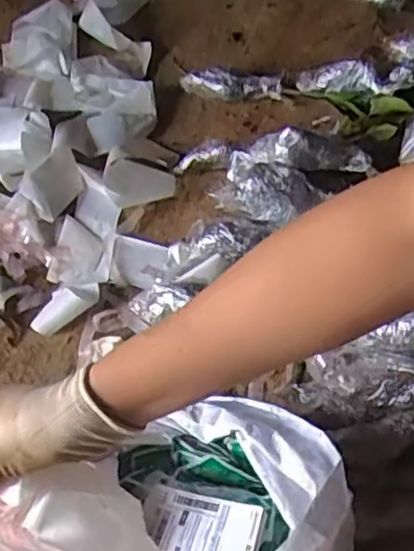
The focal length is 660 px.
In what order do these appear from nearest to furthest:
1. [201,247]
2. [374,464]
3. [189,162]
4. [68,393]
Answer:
[68,393] < [374,464] < [201,247] < [189,162]

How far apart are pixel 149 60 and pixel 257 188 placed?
45.8 cm

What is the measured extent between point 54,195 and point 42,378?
299 mm

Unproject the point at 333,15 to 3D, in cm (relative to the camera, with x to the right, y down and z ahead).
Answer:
(21.5, -44.5, 114.4)

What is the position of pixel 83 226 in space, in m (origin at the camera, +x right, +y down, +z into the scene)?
(-0.193, -0.076, 1.024)

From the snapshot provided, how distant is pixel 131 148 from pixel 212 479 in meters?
0.554

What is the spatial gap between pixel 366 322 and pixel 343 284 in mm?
30

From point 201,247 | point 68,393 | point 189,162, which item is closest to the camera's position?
point 68,393

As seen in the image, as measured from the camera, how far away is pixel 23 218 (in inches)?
39.80

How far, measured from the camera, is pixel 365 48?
115.3 centimetres

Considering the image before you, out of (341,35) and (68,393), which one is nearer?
(68,393)

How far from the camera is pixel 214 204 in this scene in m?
0.968

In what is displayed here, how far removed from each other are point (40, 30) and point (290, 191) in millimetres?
650

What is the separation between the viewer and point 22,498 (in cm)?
45.0

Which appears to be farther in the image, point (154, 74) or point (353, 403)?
point (154, 74)

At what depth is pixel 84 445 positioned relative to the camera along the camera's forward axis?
1.387 feet

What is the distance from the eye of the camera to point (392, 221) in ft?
1.086

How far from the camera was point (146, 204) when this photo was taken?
1.016 meters

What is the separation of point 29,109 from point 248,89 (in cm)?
37.3

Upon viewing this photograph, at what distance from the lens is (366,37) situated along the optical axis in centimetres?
114.4

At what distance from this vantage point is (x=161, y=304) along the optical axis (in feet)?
2.877

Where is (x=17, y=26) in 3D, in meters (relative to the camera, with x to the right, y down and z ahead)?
(-0.364, -0.479, 1.273)

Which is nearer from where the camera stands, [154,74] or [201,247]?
[201,247]
